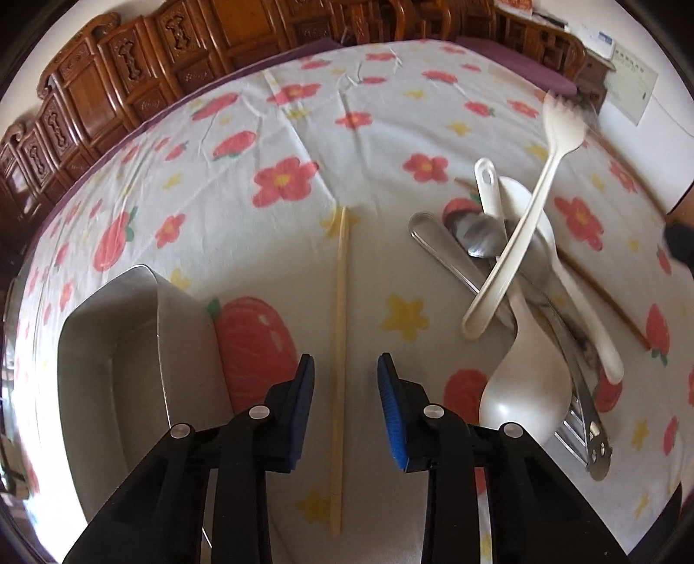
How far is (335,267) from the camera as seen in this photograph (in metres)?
0.153

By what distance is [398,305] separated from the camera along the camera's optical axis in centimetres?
13.9

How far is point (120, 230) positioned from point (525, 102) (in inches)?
20.23

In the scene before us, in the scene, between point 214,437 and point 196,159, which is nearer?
point 214,437

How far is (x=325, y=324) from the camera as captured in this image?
0.140 meters

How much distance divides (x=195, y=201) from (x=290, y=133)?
107 mm

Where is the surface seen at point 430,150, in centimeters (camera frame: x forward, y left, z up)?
(18.4, -6.8, 11.6)

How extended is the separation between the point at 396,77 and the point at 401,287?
0.294 m

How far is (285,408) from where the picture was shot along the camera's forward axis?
8.4 cm

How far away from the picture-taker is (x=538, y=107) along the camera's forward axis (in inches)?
8.46

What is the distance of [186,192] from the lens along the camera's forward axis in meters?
0.205

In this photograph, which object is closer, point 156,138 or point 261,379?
point 261,379

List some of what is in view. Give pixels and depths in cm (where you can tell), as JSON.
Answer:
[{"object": "white plastic fork", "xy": [534, 208]}, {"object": "flowered tablecloth", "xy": [269, 143], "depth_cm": 21.2}, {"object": "metal tray", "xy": [109, 347]}, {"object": "metal spoon", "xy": [477, 237], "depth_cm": 14.0}, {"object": "pale wooden chopstick", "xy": [342, 304], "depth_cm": 14.3}, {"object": "white ladle", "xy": [525, 382], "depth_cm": 9.3}]

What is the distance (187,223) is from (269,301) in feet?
0.373

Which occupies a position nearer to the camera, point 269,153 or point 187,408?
point 187,408

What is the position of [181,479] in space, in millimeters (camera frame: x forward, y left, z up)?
(45, 41, -46)

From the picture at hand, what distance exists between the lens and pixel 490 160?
17.5cm

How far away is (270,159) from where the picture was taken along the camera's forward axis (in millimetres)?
202
